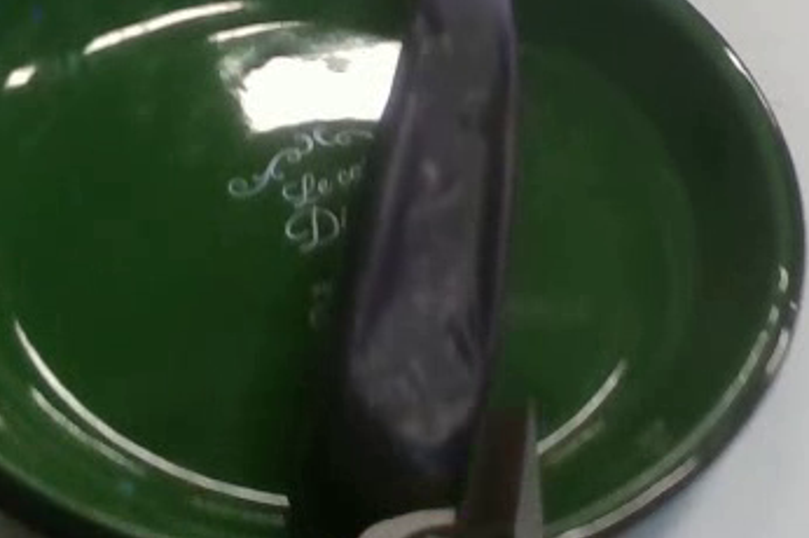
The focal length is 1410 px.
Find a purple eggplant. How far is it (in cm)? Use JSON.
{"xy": [400, 387], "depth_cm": 28.5}
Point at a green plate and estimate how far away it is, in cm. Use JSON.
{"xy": [104, 134], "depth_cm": 35.8}
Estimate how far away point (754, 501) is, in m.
0.332
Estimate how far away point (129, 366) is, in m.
0.318
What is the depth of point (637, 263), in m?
0.364
